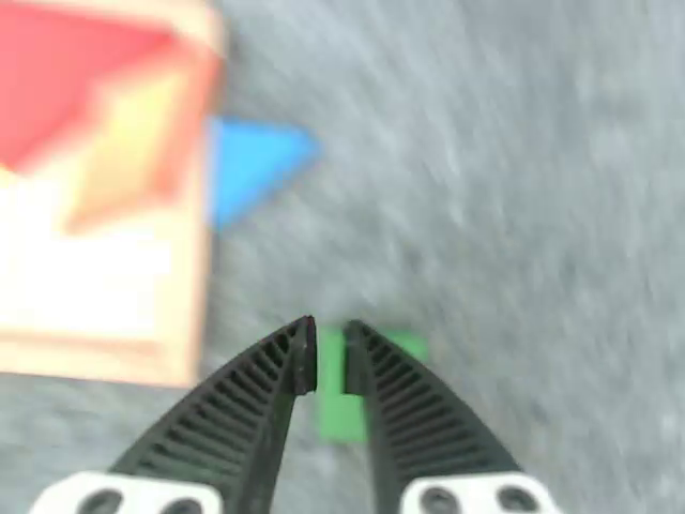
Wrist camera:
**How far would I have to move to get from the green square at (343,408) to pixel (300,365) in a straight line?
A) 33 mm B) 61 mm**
B

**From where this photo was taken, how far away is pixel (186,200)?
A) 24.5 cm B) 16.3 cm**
B

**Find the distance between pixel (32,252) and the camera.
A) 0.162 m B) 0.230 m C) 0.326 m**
A

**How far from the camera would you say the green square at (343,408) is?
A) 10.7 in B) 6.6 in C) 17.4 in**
B

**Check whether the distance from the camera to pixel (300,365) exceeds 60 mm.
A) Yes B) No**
A

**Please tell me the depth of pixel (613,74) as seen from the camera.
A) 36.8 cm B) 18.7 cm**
B

